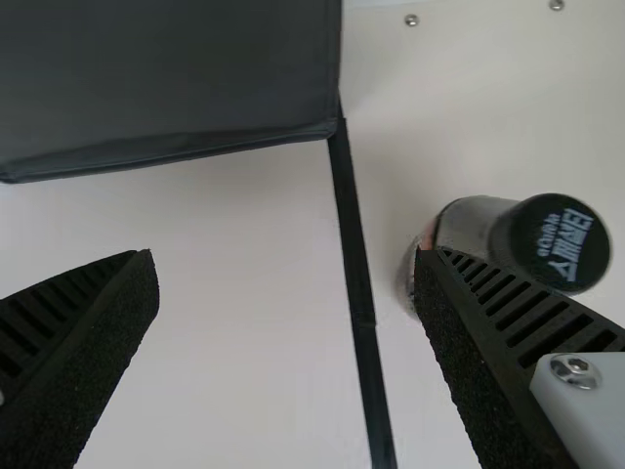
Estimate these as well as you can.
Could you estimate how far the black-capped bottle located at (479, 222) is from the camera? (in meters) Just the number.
0.171
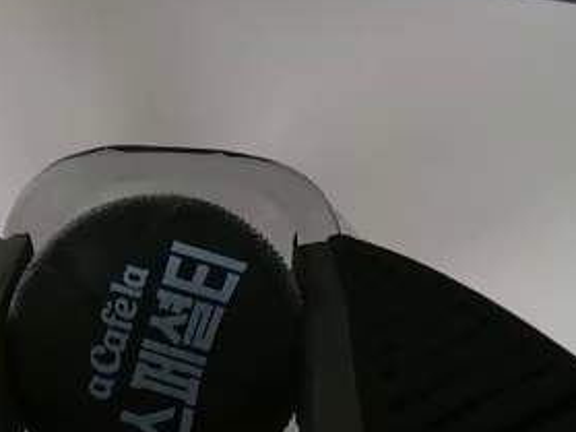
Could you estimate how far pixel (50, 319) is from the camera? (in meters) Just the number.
0.096
